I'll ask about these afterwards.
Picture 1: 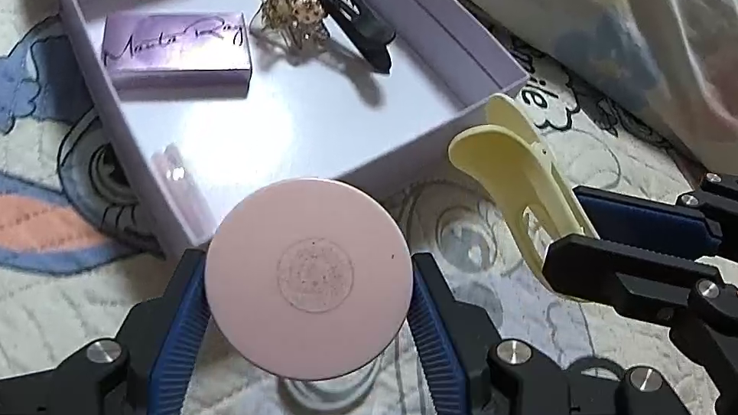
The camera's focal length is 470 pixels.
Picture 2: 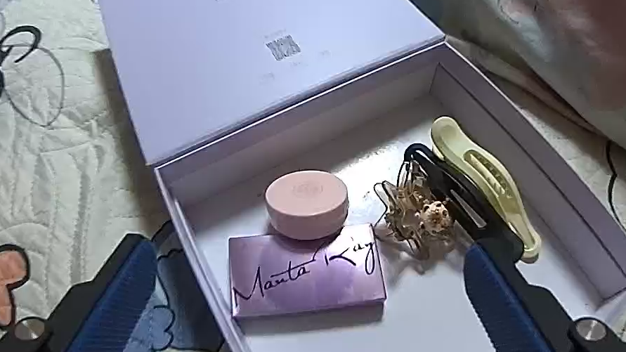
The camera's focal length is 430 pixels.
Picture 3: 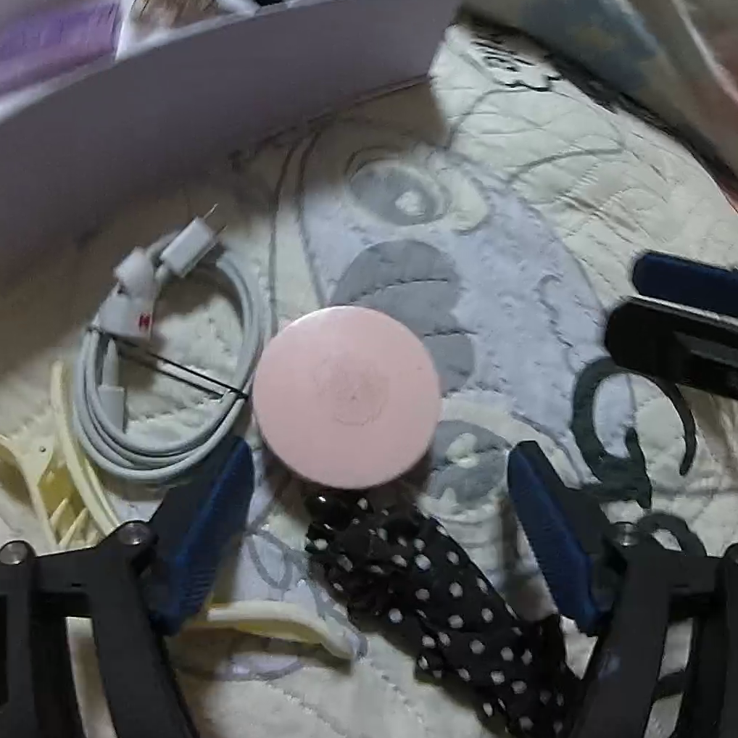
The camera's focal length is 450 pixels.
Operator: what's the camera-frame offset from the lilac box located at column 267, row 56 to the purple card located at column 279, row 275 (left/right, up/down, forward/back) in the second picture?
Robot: right 0.011 m / down 0.134 m / back 0.048 m
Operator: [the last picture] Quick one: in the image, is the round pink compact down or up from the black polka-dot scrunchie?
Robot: up
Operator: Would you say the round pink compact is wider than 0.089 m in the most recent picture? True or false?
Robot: false
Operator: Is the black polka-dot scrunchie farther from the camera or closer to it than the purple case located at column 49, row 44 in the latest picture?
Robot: closer
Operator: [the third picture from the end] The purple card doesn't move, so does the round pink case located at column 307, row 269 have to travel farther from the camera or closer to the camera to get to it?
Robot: farther
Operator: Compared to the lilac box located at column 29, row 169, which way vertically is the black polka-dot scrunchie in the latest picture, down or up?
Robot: down
